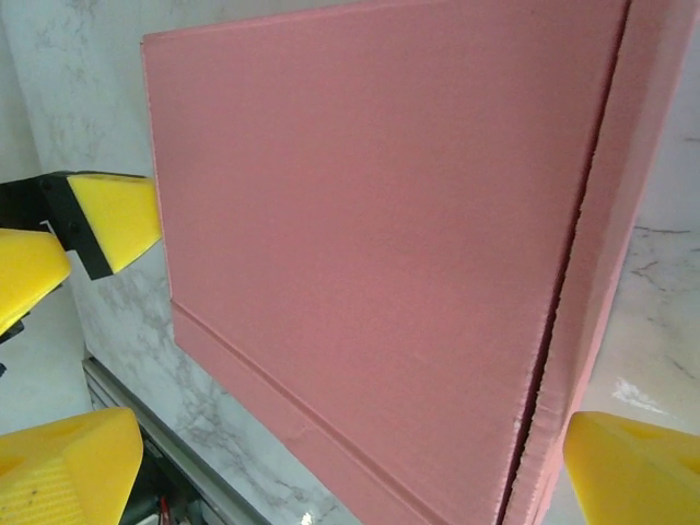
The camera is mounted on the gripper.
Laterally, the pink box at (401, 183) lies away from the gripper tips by 1.2 cm right.
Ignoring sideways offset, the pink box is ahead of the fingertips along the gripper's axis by 3.4 cm.
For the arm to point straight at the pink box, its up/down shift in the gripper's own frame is 4.6 cm up.
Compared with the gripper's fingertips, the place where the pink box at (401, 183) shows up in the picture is higher.
